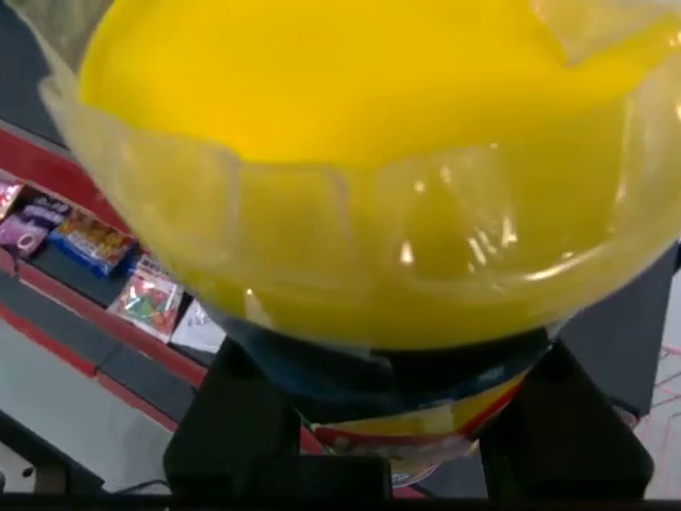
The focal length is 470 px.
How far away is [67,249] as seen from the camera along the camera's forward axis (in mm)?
820

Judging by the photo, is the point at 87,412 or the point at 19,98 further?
the point at 87,412

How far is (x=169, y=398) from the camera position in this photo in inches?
42.85

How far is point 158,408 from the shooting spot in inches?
42.55

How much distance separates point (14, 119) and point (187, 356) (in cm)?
42.4

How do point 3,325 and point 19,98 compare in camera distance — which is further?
point 3,325

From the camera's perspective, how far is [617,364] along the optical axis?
0.822ft

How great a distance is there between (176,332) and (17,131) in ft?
1.34

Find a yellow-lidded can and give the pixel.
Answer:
(385,142)

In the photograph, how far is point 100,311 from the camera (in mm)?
771

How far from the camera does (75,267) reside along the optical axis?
2.665 feet

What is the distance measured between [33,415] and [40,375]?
9.8cm

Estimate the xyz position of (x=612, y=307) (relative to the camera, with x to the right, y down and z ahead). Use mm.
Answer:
(159, 31, 273)

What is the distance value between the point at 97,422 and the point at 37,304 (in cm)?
37.1

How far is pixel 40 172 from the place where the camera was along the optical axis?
0.39 m

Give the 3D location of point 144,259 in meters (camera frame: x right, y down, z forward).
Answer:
(-0.331, 0.006, 0.778)

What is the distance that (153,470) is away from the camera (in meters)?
1.07

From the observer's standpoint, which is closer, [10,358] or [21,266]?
[21,266]
